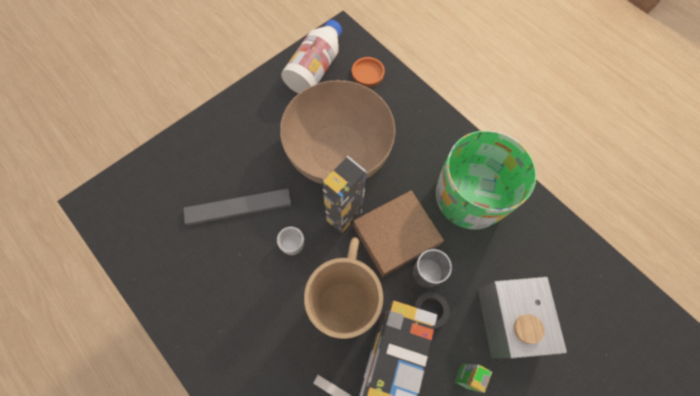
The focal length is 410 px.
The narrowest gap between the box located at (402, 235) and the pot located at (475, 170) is 3 cm.
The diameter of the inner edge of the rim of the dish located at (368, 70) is 5 cm.
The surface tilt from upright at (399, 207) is 90 deg.
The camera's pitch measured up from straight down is 21 deg.
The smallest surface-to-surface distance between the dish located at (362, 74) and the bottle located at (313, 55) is 3 cm.
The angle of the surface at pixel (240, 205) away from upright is 90 deg.
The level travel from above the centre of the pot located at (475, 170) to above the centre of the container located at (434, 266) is 15 cm.
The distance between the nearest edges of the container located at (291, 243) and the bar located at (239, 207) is 4 cm.
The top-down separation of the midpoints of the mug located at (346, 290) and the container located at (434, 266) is 13 cm.
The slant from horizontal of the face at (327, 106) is 49 deg.
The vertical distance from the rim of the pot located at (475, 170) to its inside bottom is 9 cm.
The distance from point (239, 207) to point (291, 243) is 10 cm.
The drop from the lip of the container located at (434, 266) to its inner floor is 5 cm.
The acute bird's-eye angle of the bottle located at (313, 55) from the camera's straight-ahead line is 25 deg.
